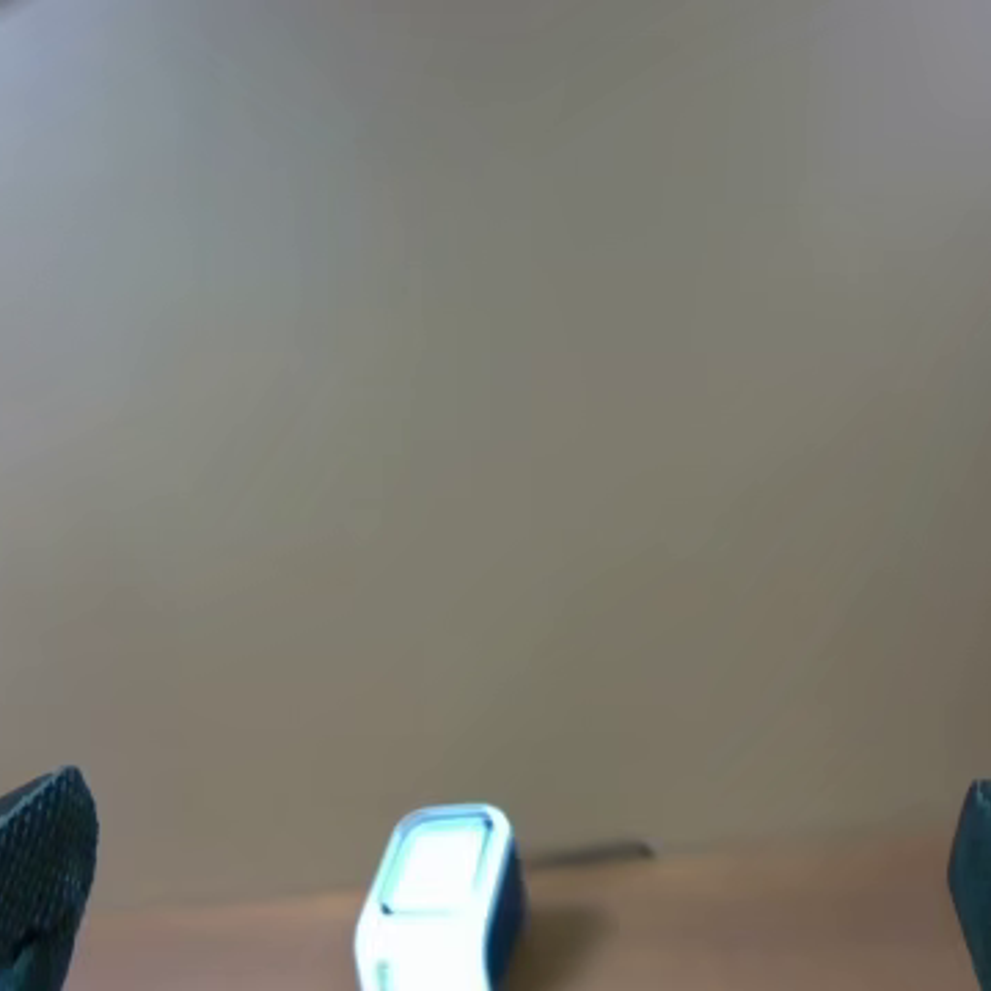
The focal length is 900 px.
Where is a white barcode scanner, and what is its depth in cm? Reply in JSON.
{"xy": [441, 912], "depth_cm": 56.1}
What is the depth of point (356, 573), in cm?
68.9
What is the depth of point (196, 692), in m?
0.739
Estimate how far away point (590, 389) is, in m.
0.626
